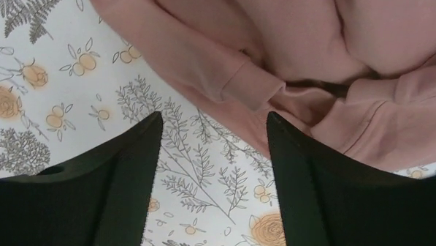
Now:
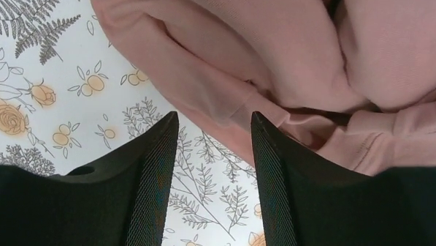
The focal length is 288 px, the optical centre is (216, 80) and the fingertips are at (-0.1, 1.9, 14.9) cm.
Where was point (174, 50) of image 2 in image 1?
[165, 20]
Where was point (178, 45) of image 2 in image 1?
[168, 14]
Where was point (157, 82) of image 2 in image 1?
[150, 58]
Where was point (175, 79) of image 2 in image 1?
[166, 51]
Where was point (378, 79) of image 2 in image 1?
[377, 41]
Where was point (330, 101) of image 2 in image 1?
[328, 70]
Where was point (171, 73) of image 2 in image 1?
[162, 45]
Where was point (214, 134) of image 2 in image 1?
[210, 112]
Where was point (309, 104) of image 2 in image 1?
[306, 74]
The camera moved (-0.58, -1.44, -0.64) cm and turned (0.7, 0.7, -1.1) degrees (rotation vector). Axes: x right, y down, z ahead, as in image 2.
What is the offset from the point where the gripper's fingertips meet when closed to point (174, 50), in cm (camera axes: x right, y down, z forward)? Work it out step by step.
Same point in image 1: (165, 20)
Lens distortion: small
With the camera's turn undone = (165, 20) rotated by (-0.7, -0.7, 1.1) degrees = (163, 23)
Shift in y = 23 - 50 = -27 px
Pixels from centre = 23 - 80 = -57 px
Depth = (focal length * move down - pixels from centre * move ahead) / shift = (288 * (-1.44) - (-57) * (-0.64)) / (-27) = (-414.72 - 36.48) / (-27) = -451.2 / (-27) = 16.7 cm
Right of the camera = (x - centre x) * depth / focal length = (174 - 216) * 16.7 / 288 = -2.4 cm
Down from the camera = (y - centre y) * depth / focal length = (50 - 80) * 16.7 / 288 = -1.7 cm
From the fingertips = (right, down, depth) - fingertips = (-2.4, -1.7, 16.7) - (-0.1, 1.9, 14.9) = (-2.3, -3.6, 1.8) cm
Between the fingers? no
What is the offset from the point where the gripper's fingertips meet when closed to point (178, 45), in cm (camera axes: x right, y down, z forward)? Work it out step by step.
Same point in image 1: (168, 14)
Lens distortion: small
With the camera's turn undone = (168, 14) rotated by (-0.7, -0.7, 1.1) degrees = (166, 17)
Shift in y = 17 - 45 = -28 px
Pixels from centre = 17 - 80 = -63 px
Depth = (focal length * move down - pixels from centre * move ahead) / shift = (288 * (-1.44) - (-63) * (-0.64)) / (-28) = (-414.72 - 40.32) / (-28) = -455.04 / (-28) = 16.3 cm
Right of the camera = (x - centre x) * depth / focal length = (178 - 216) * 16.3 / 288 = -2.2 cm
Down from the camera = (y - centre y) * depth / focal length = (45 - 80) * 16.3 / 288 = -2.0 cm
From the fingertips = (right, down, depth) - fingertips = (-2.2, -2.0, 16.3) - (-0.1, 1.9, 14.9) = (-2.1, -3.9, 1.4) cm
Between the fingers? no
